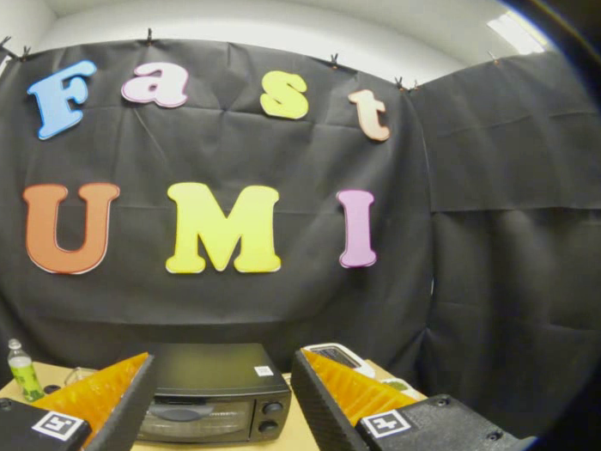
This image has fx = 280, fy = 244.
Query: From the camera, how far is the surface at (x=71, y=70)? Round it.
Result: 0.65 m
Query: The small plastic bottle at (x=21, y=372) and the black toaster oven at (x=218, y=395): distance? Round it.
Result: 0.44 m
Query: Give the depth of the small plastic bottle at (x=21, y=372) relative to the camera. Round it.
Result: 0.27 m
